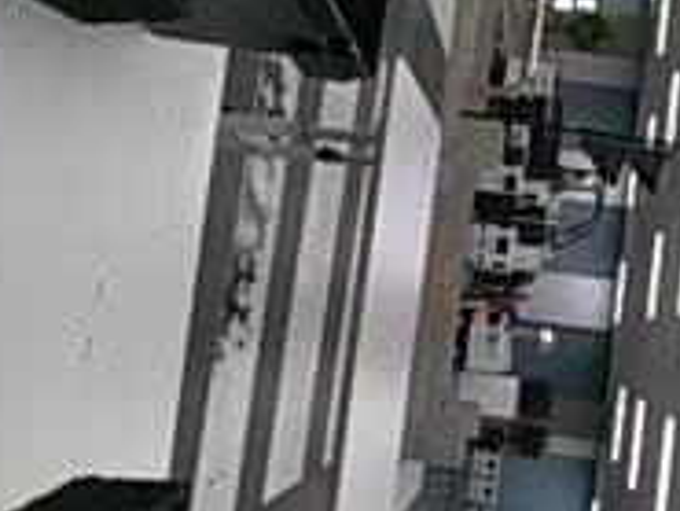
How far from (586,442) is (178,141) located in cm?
1368.9

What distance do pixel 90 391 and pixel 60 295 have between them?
74mm

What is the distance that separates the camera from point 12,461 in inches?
18.64

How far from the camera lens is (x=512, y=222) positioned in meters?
9.59

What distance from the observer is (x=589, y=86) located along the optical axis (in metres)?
12.32

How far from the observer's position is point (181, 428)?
2.55m

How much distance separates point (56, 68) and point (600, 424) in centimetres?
1376.4

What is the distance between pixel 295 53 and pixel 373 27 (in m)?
0.07

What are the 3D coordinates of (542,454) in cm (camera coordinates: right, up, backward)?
(348.3, -341.9, -1332.2)

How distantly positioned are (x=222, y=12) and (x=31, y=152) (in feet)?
0.41

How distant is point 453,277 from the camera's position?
7.99 m

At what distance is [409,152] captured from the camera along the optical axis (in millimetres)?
1510

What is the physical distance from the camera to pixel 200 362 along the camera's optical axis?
262.9 centimetres

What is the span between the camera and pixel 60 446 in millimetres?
514

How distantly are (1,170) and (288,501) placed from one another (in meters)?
3.51

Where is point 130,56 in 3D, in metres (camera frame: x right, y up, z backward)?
(-0.127, 0.125, -0.532)

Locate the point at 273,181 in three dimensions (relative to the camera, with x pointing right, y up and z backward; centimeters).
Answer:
(-22.7, 27.5, -306.4)

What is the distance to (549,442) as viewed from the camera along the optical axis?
43.790 feet
